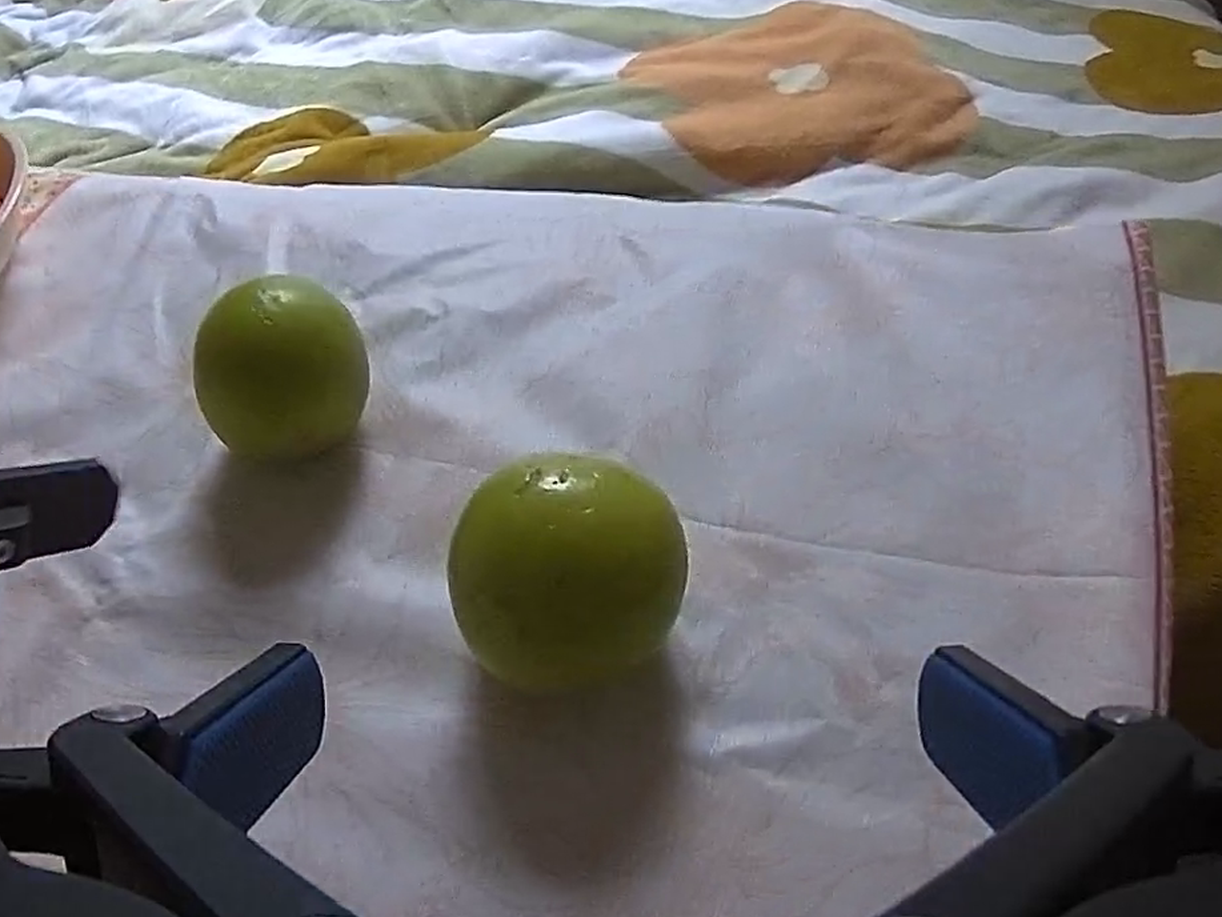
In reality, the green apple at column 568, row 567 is 2.1 inches wide.
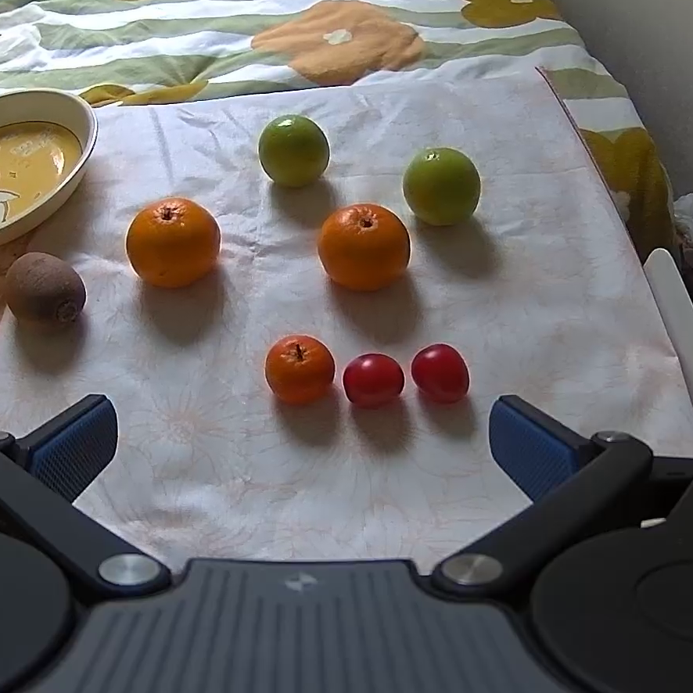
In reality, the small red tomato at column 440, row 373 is 1.2 inches wide.
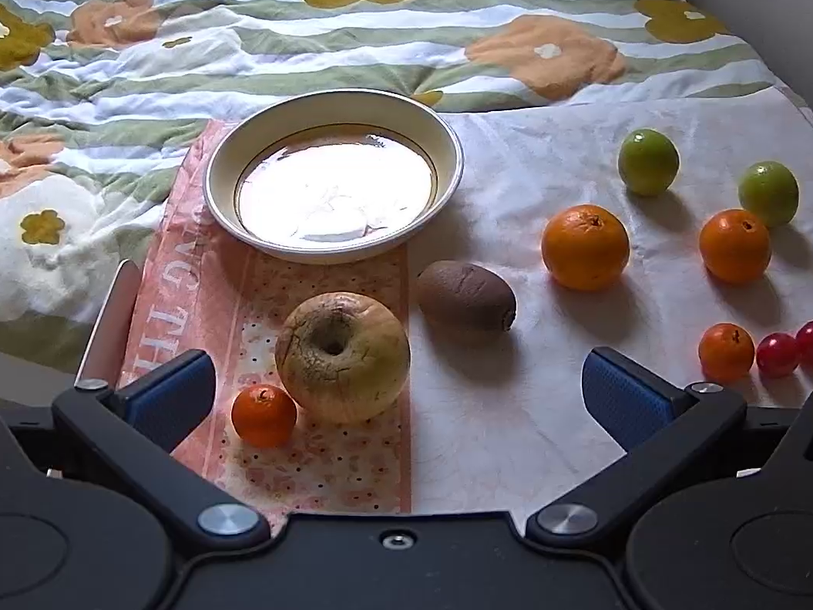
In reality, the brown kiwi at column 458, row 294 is 1.6 inches wide.
